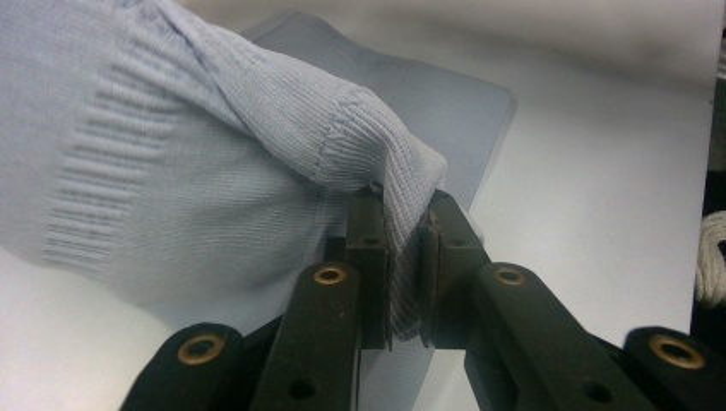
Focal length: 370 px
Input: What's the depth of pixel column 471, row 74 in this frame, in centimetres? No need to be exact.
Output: Somewhere near 22 cm.
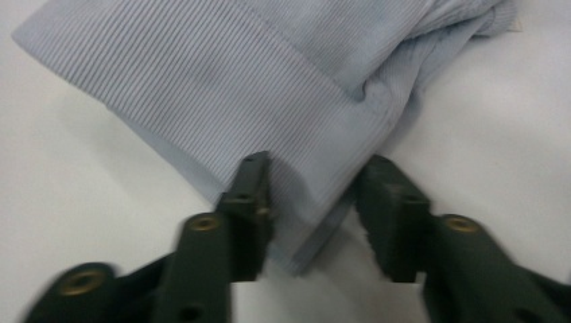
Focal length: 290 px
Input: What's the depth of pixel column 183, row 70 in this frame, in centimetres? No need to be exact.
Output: Somewhere near 10 cm.
